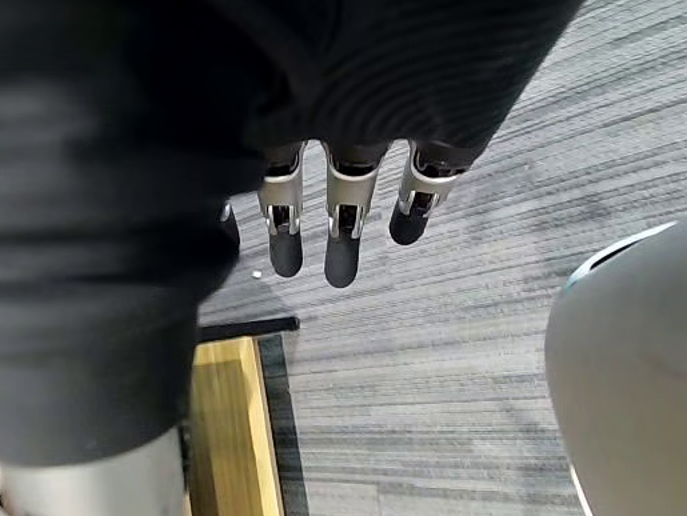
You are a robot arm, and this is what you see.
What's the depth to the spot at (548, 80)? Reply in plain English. The distance from the camera to the spot at (548, 80) is 515 mm.
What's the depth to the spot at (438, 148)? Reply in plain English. The distance from the camera to the spot at (438, 148) is 108 mm.
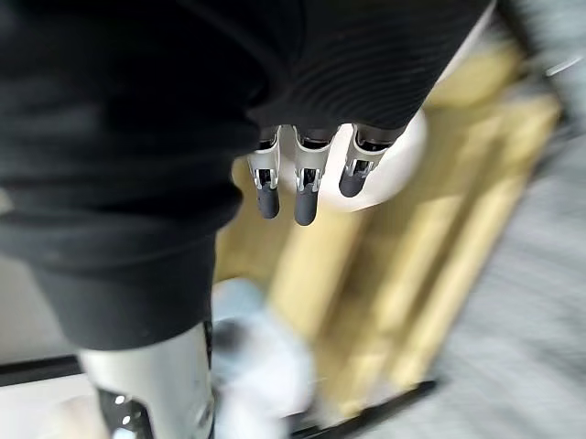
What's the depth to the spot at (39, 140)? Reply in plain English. The distance from the camera to the spot at (39, 140) is 35 mm.
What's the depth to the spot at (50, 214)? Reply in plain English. The distance from the camera to the spot at (50, 214) is 40 mm.
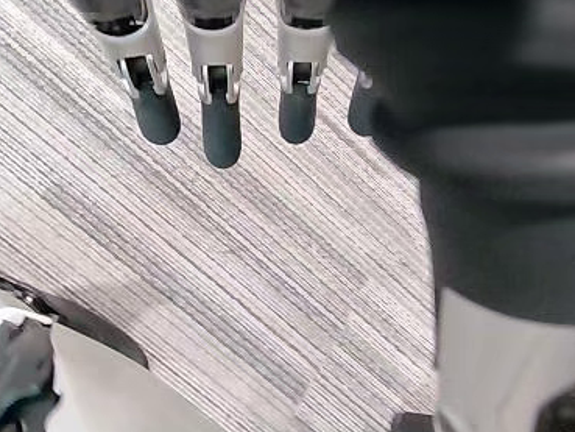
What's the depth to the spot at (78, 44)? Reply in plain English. The distance from the camera to the spot at (78, 44) is 477 mm.
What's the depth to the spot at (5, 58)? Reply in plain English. The distance from the camera to the spot at (5, 58) is 441 mm.
